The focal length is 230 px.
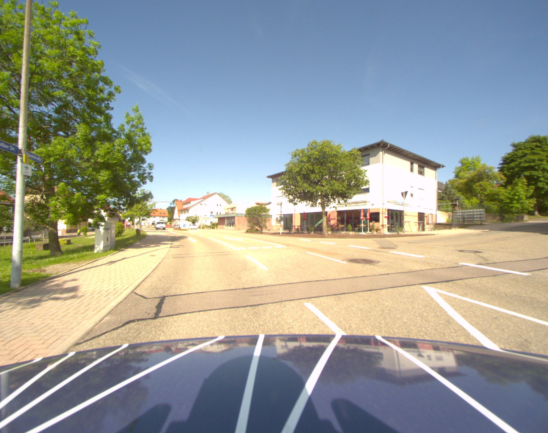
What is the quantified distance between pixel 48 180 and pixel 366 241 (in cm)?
1806

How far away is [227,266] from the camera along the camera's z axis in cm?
819

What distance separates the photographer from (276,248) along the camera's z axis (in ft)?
44.2

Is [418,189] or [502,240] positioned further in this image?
[418,189]

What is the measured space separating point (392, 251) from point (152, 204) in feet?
112

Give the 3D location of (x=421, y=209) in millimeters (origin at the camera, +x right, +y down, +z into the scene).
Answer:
(17228, -820, 27848)

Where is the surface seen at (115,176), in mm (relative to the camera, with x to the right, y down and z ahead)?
(-8269, -2085, 11345)

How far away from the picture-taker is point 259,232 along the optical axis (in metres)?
29.0

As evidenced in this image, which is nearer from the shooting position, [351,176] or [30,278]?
[30,278]

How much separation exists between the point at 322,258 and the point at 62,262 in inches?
416

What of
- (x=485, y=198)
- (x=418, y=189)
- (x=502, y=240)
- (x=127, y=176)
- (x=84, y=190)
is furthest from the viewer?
(x=485, y=198)

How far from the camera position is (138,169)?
13.2 m

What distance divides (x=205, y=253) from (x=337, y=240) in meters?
10.9

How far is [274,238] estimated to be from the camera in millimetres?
22073

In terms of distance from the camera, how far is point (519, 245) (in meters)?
13.0

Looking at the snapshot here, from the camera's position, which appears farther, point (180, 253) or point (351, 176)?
point (351, 176)

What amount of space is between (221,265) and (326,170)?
42.6ft

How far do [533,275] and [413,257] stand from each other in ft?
11.1

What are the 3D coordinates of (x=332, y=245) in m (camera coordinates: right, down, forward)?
(3.85, 1.92, 15.29)

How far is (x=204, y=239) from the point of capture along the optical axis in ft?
67.4

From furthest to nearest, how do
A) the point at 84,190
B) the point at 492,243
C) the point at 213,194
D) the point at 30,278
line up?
the point at 213,194 > the point at 492,243 > the point at 84,190 > the point at 30,278

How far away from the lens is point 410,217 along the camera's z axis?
86.8 feet

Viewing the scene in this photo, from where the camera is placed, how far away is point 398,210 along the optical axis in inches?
977
